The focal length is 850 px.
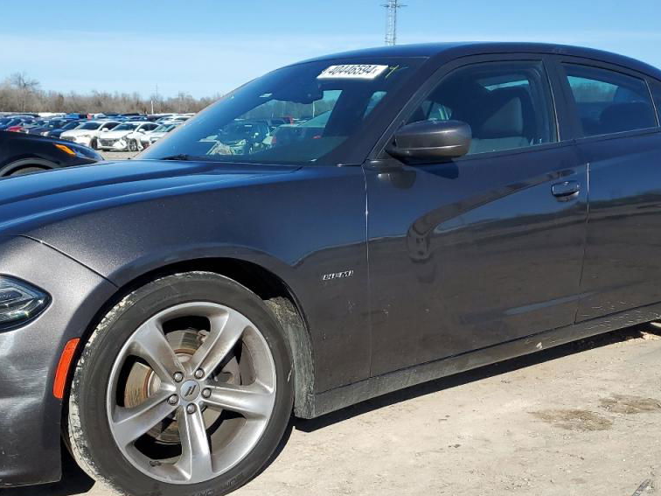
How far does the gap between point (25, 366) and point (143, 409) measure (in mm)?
430

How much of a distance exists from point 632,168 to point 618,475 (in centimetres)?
164

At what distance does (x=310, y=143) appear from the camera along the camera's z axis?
3.50m

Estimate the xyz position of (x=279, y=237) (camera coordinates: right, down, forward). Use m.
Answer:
(-0.18, -0.04, 2.99)

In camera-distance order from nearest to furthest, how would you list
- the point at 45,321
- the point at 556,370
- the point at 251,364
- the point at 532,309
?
the point at 45,321
the point at 251,364
the point at 532,309
the point at 556,370

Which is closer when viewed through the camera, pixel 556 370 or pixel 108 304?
pixel 108 304

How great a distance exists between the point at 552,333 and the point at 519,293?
0.36 metres

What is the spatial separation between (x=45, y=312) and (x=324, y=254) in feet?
3.32

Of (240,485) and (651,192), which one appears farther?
(651,192)

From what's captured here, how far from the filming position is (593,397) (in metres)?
4.03

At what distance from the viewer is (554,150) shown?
3902 millimetres

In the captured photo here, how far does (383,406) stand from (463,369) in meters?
0.48

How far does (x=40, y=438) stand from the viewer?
2559 mm

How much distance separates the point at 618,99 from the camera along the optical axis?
174 inches

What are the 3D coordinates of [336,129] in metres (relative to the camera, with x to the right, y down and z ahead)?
(0.02, -0.48, 3.51)

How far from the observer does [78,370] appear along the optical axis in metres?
2.62

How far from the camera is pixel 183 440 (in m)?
2.85

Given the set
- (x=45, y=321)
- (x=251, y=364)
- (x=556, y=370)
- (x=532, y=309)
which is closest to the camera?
(x=45, y=321)

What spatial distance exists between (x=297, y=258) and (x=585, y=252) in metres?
1.58

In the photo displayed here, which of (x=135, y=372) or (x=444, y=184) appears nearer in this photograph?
(x=135, y=372)

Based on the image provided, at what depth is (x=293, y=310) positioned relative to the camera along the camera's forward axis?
10.2 ft

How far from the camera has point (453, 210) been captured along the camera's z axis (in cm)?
343

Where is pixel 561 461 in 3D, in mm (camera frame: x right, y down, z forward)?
(898, 828, 3272)
